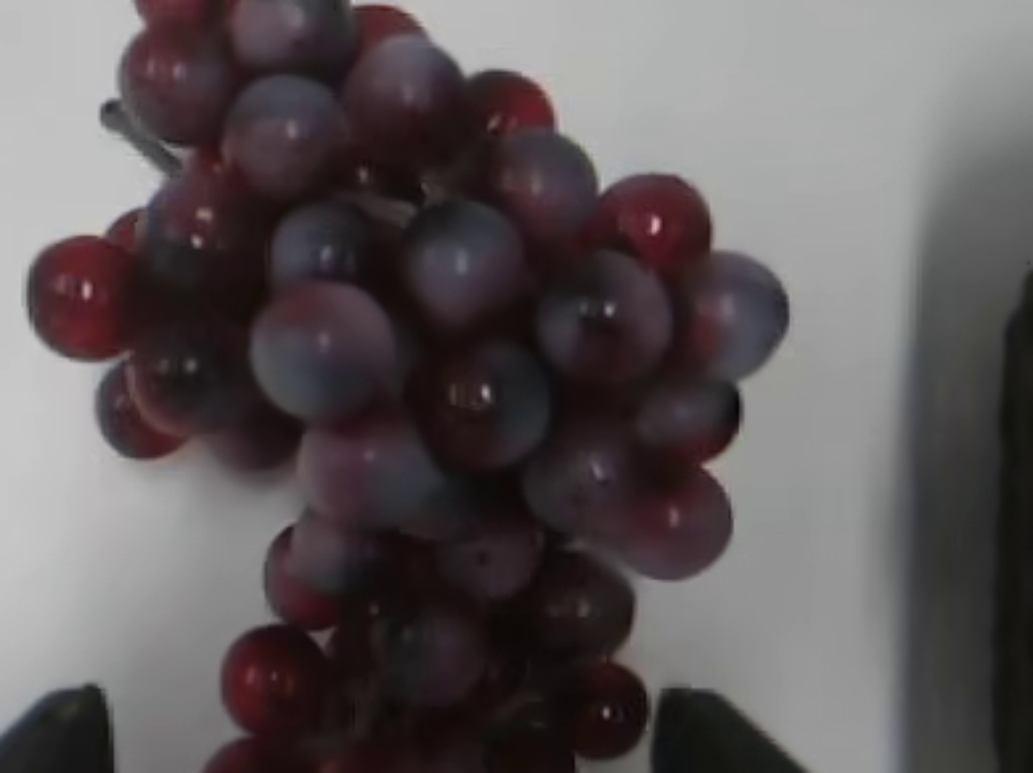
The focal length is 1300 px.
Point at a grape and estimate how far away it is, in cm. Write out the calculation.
Position in the image: (602, 318)
Opposite edges: (552, 364), (659, 282)
Size in the image = sqrt((659 - 552)**2 + (364 - 282)**2) = 135 px
Real size ~ 2.1 cm
Depth = focal length * real size / size in the image = 1300 * 2.1 / 135 = 20.2 cm
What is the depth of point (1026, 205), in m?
0.28
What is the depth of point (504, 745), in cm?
23.0
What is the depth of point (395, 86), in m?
0.21
